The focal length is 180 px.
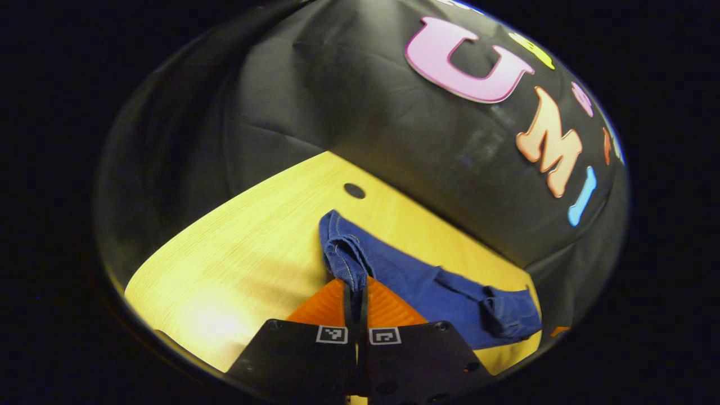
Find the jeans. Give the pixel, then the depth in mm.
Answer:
(427,287), 217 mm

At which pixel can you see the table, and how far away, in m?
[236,264], 0.152 m

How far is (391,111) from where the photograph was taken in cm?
37.0

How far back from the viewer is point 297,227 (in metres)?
0.239

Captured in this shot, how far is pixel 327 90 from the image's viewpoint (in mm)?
365

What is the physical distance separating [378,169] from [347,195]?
15.6 cm

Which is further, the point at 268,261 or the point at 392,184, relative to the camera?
the point at 392,184

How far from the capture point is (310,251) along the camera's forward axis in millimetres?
216

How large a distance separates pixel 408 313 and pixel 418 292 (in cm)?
14.2

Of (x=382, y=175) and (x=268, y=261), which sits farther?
(x=382, y=175)

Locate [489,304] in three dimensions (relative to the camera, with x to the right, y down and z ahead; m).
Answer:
(0.215, 0.187, 0.197)

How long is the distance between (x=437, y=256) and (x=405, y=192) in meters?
0.227

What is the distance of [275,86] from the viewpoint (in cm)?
36.1

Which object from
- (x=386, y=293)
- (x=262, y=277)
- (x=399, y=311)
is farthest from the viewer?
(x=262, y=277)

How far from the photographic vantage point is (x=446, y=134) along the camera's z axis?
0.365 meters

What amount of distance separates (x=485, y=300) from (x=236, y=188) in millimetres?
801

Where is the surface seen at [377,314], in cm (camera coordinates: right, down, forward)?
(1.0, 7.1, 8.7)

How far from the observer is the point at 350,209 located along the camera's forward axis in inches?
12.98

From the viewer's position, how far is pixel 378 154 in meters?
0.447
